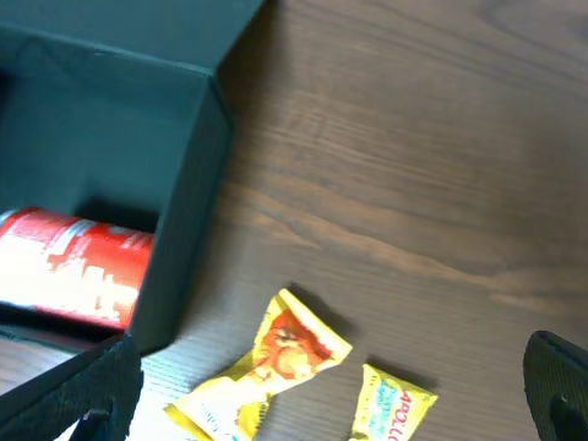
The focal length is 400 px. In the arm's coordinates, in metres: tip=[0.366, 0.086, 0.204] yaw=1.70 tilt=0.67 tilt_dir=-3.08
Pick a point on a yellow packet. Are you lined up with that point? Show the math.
Yellow packet: at (393, 404)
Where the gripper would land if lowered straight down: (311, 333)
Offset right in the image ≈ 0.057 m
Offset up in the image ≈ -0.048 m
Image right, in the arm's axes = (cos(yaw), sin(yaw)) = (cos(1.70), sin(1.70)) = (-0.129, 0.992)
Image up, in the arm's axes = (-sin(yaw), cos(yaw)) = (-0.992, -0.129)
Move = offset right * image right + offset up * image up = 0.057 * (-0.129, 0.992) + (-0.048) * (-0.992, -0.129) = (0.040, 0.063) m
New position = tip + move = (0.366, 0.086) + (0.040, 0.063) = (0.406, 0.149) m
Length of the move = sqrt(0.040^2 + 0.063^2) = 0.075 m
Lined up (within 0.02 m)? 0.075 >= 0.02, so no
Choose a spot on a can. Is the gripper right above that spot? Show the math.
Can: at (58, 265)
Where the gripper would land if lowered straight down: (311, 333)
Offset right in the image ≈ -0.151 m
Offset up in the image ≈ 0.039 m
Image right, in the arm's axes = (cos(yaw), sin(yaw)) = (cos(1.70), sin(1.70)) = (-0.129, 0.992)
Image up, in the arm's axes = (-sin(yaw), cos(yaw)) = (-0.992, -0.129)
Move = offset right * image right + offset up * image up = -0.151 * (-0.129, 0.992) + 0.039 * (-0.992, -0.129) = (-0.019, -0.155) m
New position = tip + move = (0.366, 0.086) + (-0.019, -0.155) = (0.347, -0.069) m
Length of the move = sqrt((-0.019)^2 + (-0.155)^2) = 0.156 m
Lined up (within 0.02 m)? 0.156 >= 0.02, so no
